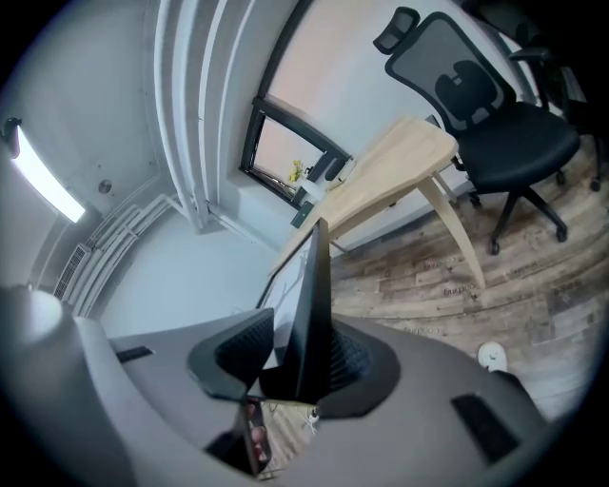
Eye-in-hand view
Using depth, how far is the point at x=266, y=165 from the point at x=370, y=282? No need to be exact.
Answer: roughly 6ft
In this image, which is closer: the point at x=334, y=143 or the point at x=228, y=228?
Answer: the point at x=334, y=143
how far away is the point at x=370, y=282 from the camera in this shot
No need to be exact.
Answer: roughly 4ft
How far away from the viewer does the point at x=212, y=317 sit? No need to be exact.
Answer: roughly 6ft
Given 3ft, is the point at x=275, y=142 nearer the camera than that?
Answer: no
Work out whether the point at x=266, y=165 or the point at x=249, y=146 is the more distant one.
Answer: the point at x=266, y=165
